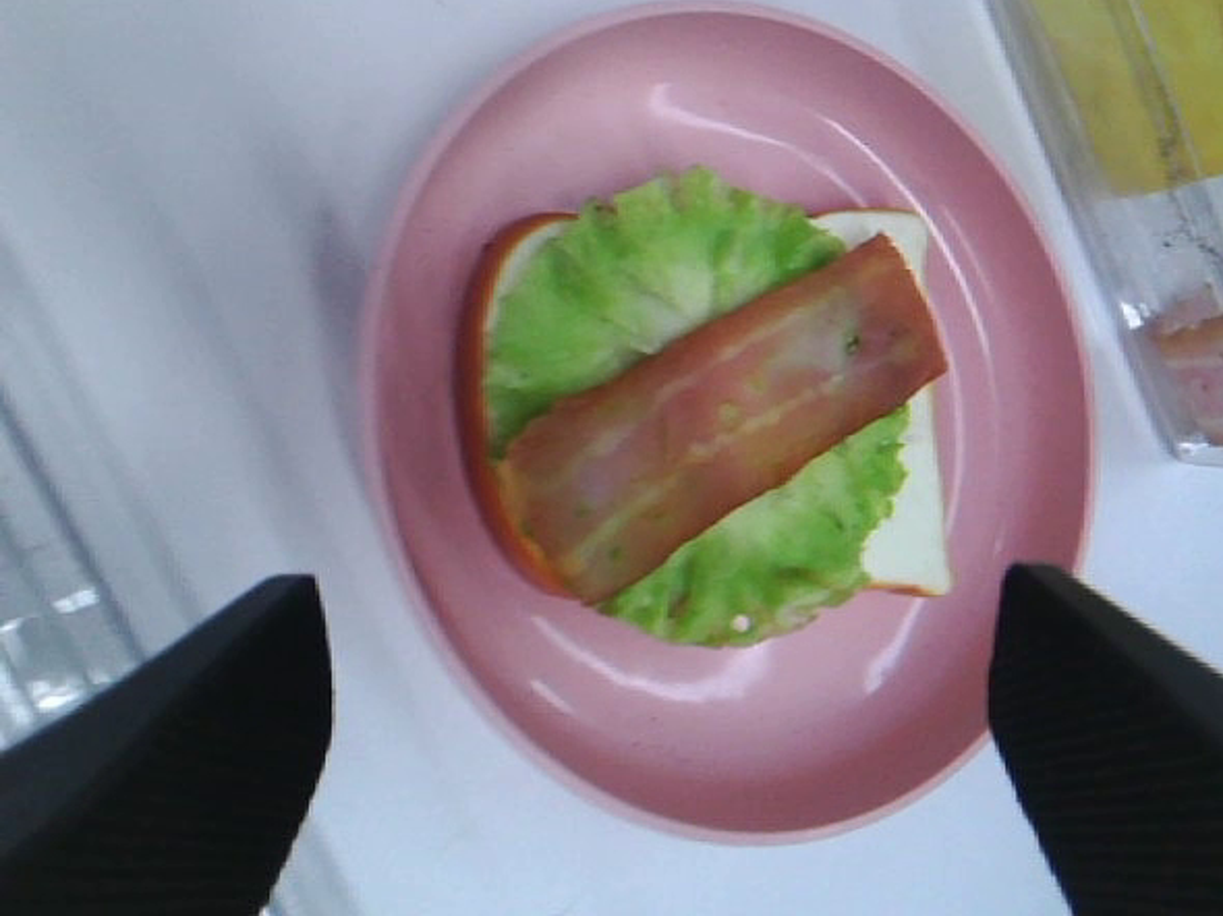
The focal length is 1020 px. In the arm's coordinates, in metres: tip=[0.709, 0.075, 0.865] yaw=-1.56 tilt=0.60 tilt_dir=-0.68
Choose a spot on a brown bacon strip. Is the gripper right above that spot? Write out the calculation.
Brown bacon strip: at (726, 417)
Going straight down, the gripper lands at: (429, 553)
Error right in the image: about 0.067 m
Error up in the image: about 0.032 m
Image right, in the arm's axes = (cos(yaw), sin(yaw)) = (cos(-1.56), sin(-1.56)) = (0.011, -1.000)
Image up, in the arm's axes = (-sin(yaw), cos(yaw)) = (1.000, 0.011)
Move = error right * image right + error up * image up = 0.067 * (0.011, -1.000) + 0.032 * (1.000, 0.011) = (0.033, -0.067) m
Goal = tip + move = (0.709, 0.075) + (0.033, -0.067) = (0.742, 0.008) m
Distance to move = sqrt(0.033^2 + (-0.067)^2) = 0.075 m
Lined up (within 0.02 m)? 0.075 >= 0.02, so no
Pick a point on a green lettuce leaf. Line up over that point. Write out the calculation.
Green lettuce leaf: at (624, 284)
Going straight down, the gripper lands at: (429, 553)
Error right in the image: about 0.043 m
Error up in the image: about 0.065 m
Image right, in the arm's axes = (cos(yaw), sin(yaw)) = (cos(-1.56), sin(-1.56)) = (0.011, -1.000)
Image up, in the arm's axes = (-sin(yaw), cos(yaw)) = (1.000, 0.011)
Move = error right * image right + error up * image up = 0.043 * (0.011, -1.000) + 0.065 * (1.000, 0.011) = (0.065, -0.042) m
Goal = tip + move = (0.709, 0.075) + (0.065, -0.042) = (0.774, 0.033) m
Distance to move = sqrt(0.065^2 + (-0.042)^2) = 0.077 m
Lined up to begin with (within 0.02 m)? 0.077 >= 0.02, so no
